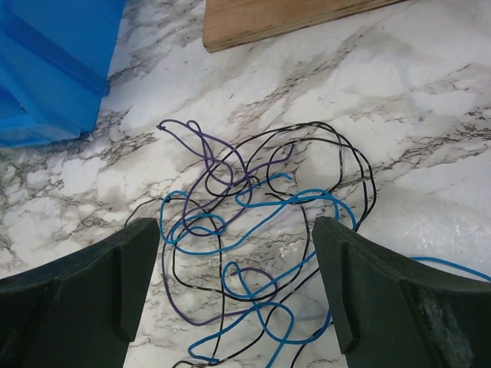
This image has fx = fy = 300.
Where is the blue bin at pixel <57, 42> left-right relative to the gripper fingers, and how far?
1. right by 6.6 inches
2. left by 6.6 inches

2

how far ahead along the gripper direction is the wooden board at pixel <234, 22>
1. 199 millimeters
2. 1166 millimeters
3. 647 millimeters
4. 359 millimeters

1

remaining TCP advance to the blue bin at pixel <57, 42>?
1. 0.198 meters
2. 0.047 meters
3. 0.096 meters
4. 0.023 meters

1

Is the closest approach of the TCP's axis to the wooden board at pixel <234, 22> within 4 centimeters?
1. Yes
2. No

1

